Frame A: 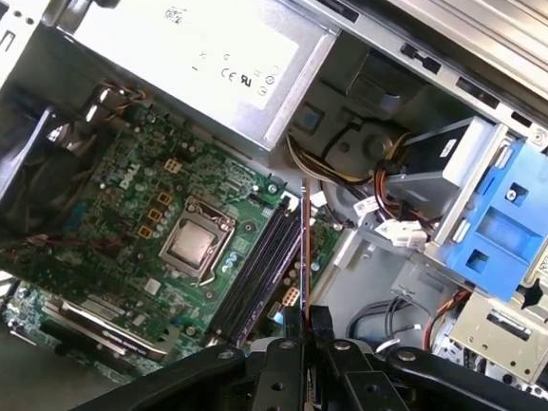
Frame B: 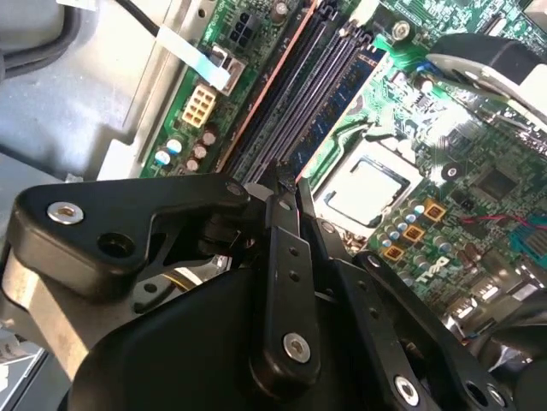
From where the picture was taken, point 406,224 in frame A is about 9.7 inches away.
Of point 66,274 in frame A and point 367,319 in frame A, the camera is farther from point 367,319 in frame A.
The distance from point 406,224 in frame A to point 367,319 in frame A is 6.6 inches.
